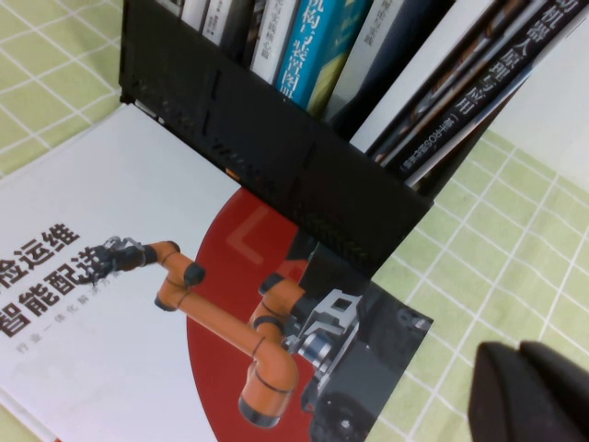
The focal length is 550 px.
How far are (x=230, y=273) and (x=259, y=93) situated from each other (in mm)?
123

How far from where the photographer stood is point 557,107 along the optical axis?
50.2cm

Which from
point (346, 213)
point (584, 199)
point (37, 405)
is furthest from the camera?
point (584, 199)

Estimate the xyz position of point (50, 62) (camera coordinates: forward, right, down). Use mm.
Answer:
(462, -195, -137)

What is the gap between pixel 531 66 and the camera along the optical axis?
0.964ft

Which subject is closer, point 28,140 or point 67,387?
point 67,387

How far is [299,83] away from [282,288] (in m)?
0.14

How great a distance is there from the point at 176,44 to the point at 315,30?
10.7 centimetres

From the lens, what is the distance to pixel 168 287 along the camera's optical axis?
367 millimetres

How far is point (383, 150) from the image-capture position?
0.37 meters

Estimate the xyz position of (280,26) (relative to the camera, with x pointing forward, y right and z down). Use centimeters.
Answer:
(33.3, -0.4, -12.0)

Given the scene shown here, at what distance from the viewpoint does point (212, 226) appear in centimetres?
40.1

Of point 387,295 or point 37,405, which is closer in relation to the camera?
point 37,405

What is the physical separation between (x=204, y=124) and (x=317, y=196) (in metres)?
0.10

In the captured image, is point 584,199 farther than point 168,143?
Yes

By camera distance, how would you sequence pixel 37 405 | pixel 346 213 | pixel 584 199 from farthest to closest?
pixel 584 199 → pixel 346 213 → pixel 37 405

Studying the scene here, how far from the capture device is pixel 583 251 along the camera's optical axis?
1.600 ft

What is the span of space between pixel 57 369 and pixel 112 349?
0.03 m

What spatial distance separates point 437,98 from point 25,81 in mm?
319

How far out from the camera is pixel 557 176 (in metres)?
0.54

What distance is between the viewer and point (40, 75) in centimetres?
45.1

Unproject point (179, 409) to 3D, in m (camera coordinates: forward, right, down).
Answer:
(0.323, -0.062, 0.105)

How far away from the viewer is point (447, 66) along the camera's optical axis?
0.32 meters
